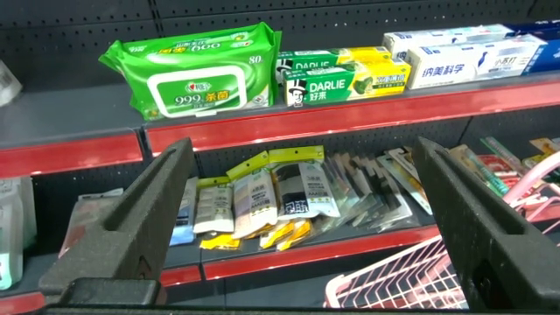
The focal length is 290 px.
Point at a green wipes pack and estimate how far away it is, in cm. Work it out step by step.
Pixel: (199, 74)
Opposite edges: (128, 81), (274, 64)
Size in pixels = √((274 − 128)² + (81 − 64)²) = 147 px
Actual size ≈ 18.3 cm
Distance = focal length × actual size / size in pixels = 290 × 18.3 / 147 = 36.1 cm
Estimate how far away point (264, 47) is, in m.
0.35
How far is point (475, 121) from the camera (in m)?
1.02
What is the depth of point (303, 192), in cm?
81.8
